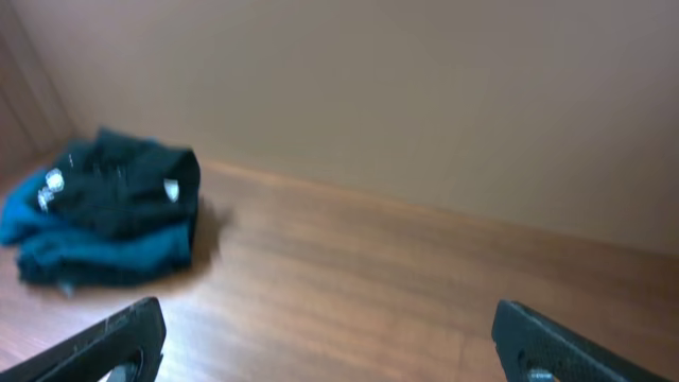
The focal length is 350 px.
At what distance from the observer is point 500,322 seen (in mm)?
93

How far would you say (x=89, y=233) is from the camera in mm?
546

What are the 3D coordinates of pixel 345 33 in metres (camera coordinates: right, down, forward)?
(0.015, -0.266, 0.582)

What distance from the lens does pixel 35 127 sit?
2.941 ft

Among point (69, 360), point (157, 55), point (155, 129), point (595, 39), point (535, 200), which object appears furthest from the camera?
point (155, 129)

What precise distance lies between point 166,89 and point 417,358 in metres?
0.752

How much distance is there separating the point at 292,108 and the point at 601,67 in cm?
52.2

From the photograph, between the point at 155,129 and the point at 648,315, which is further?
the point at 155,129

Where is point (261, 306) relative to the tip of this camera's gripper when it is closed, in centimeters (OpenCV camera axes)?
(-12.0, 15.2, 45.7)

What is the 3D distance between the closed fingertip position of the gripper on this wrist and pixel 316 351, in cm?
44.7

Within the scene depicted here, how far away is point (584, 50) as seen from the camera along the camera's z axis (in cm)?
49.1

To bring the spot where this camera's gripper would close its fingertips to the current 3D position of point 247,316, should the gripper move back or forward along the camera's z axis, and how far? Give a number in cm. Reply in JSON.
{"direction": "forward", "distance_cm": 44.2}

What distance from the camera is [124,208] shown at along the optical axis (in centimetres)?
55.7

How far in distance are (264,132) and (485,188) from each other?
0.482 m

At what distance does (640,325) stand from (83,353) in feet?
2.369

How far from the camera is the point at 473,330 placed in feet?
1.713

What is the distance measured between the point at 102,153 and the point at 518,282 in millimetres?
758

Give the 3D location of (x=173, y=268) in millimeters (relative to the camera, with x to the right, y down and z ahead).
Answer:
(-285, 138, 600)

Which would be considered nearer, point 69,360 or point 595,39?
point 69,360

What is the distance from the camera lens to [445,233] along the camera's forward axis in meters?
0.684

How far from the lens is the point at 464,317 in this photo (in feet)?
1.766

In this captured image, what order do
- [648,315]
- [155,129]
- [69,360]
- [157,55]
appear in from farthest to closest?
[155,129], [157,55], [648,315], [69,360]

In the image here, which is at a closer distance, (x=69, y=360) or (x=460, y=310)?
(x=69, y=360)

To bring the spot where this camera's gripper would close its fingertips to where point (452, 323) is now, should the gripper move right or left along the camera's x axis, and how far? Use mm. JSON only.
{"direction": "right", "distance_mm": 181}

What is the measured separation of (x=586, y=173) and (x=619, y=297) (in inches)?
8.41

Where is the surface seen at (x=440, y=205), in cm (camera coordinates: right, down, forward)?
(22.6, 3.3, 74.3)

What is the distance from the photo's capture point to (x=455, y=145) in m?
0.648
